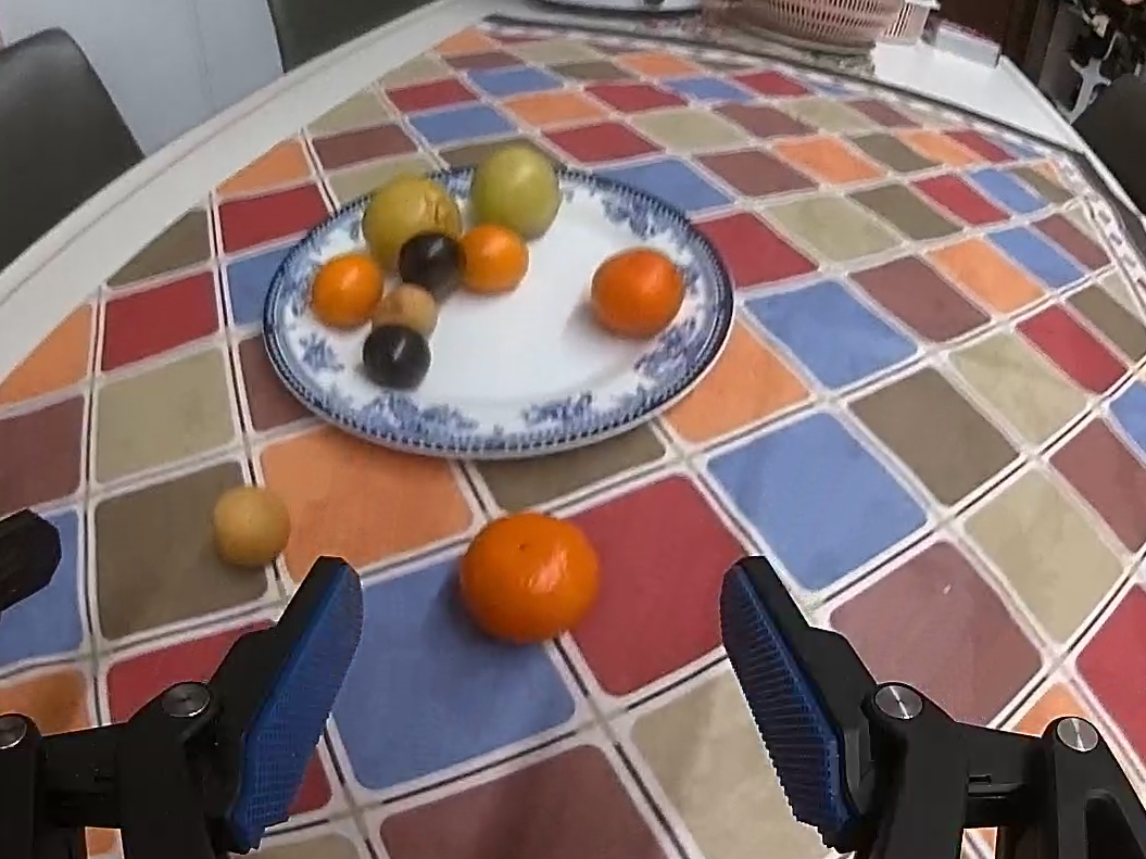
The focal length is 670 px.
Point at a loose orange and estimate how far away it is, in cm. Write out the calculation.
Pixel: (529, 576)
Opposite edges: (458, 578), (600, 578)
Apparent size = 600 - 458 = 142 px
Physical size: about 4.0 cm
Distance = focal length * physical size / apparent size = 670 * 4.0 / 142 = 18.9 cm
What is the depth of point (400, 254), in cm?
28.6
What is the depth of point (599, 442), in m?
0.251
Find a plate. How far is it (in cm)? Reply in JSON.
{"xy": [586, 421], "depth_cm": 24.1}
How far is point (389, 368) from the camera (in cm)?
25.4
